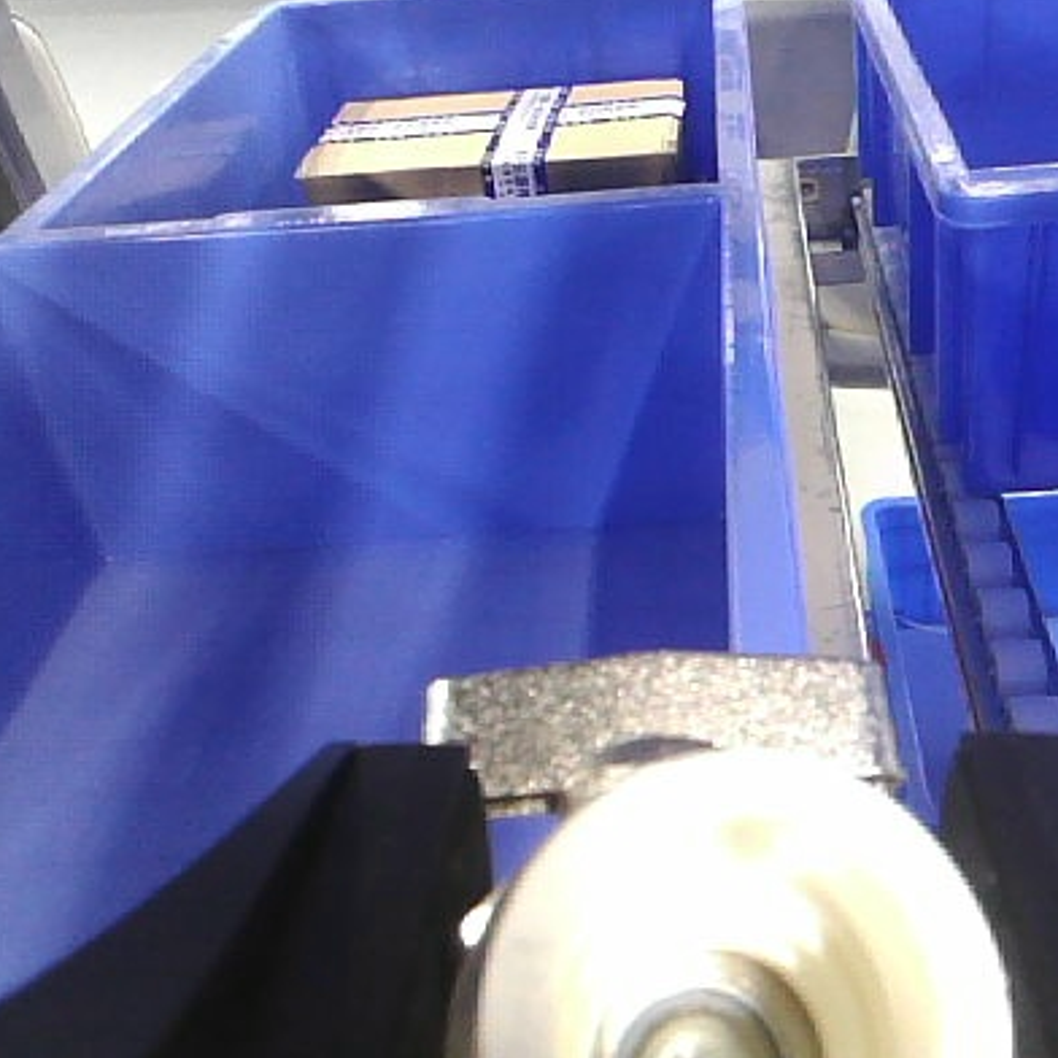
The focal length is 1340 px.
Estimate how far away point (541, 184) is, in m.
0.83
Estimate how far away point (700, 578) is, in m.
0.59
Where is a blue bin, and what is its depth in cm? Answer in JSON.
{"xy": [20, 395], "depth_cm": 58.4}
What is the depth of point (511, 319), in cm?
57.9
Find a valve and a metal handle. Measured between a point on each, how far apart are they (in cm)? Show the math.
Valve: at (735, 962), depth ≈ 9.4 cm
Metal handle: at (654, 719), depth ≈ 11.3 cm
Gap across the image ≈ 1.4 cm
Depth gap = 11.3 - 9.4 = 1.9 cm
Distance = sqrt(gap across the image^2 + depth gap^2) = sqrt(1.4^2 + 1.9^2) = 2.4 cm
